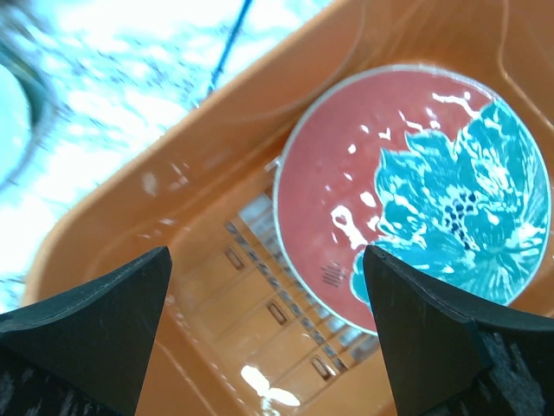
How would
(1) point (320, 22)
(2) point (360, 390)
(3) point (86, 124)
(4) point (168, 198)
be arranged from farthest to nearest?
(3) point (86, 124) > (2) point (360, 390) > (4) point (168, 198) > (1) point (320, 22)

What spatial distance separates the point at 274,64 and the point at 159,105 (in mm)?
205

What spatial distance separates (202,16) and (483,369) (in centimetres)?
39.3

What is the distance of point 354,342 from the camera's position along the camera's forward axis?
30.9 cm

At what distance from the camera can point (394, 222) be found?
28.0 cm

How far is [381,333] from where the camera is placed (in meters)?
0.124

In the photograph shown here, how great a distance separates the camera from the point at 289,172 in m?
0.271

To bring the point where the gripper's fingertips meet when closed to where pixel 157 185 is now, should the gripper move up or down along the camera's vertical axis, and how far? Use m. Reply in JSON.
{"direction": "up", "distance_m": 0.035}

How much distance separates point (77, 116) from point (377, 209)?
316 mm

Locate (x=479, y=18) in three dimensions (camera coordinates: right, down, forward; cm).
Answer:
(14.9, -14.2, 25.0)

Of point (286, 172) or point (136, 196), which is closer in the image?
point (136, 196)

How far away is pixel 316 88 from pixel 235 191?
11.8cm

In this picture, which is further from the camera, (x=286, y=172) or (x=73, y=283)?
(x=286, y=172)

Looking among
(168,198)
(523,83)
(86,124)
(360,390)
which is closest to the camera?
(168,198)

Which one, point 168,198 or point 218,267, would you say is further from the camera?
point 218,267

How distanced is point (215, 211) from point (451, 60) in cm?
24.9

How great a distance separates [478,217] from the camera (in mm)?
276

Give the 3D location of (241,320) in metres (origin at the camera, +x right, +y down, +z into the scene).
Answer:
(-0.035, 0.101, 0.312)

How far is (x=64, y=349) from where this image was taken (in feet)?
0.250

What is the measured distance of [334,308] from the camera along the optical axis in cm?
26.0

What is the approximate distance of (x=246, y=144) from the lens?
258 mm

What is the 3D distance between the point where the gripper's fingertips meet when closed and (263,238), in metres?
0.169

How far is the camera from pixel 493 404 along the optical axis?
63 millimetres

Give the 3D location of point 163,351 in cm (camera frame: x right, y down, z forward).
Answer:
(-9.0, 10.9, 26.0)

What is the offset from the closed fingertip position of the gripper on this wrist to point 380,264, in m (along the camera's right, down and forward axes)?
(0.043, 0.000, -0.026)

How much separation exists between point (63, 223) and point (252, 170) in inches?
6.57

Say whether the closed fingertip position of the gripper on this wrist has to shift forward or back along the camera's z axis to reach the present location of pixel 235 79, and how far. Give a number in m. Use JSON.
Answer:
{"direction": "forward", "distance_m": 0.030}
